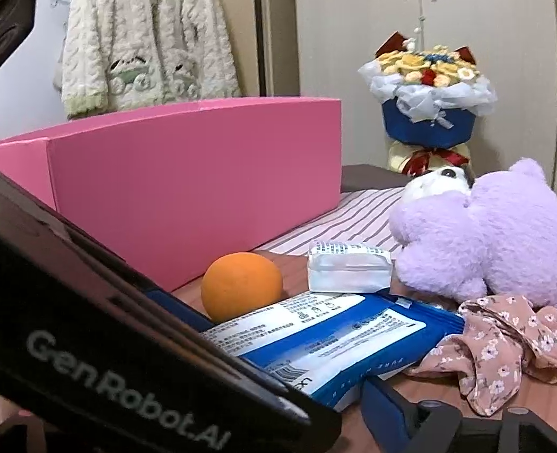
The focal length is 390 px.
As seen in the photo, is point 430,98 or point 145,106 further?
point 145,106

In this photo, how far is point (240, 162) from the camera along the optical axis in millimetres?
269

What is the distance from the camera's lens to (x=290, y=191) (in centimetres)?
32.5

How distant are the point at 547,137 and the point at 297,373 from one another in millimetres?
955

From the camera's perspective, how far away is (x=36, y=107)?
134.0 centimetres

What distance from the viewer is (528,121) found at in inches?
31.35

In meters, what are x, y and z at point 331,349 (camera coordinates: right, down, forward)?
(0.020, 0.046, 0.143)

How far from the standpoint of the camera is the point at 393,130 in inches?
30.10

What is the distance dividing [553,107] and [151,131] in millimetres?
936

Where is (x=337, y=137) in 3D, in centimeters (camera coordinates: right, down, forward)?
(5.6, -8.7, 37.2)

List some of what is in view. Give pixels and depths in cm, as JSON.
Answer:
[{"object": "flower bouquet", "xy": [429, 92], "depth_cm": 66.4}]

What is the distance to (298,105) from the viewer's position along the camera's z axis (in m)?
0.31

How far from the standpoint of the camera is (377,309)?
6.67 inches

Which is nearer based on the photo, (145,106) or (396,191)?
(396,191)

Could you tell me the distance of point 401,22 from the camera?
0.88 m

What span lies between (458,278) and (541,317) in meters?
0.05

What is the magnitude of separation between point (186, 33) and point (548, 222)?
1.21 metres

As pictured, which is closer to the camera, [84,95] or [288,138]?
[288,138]
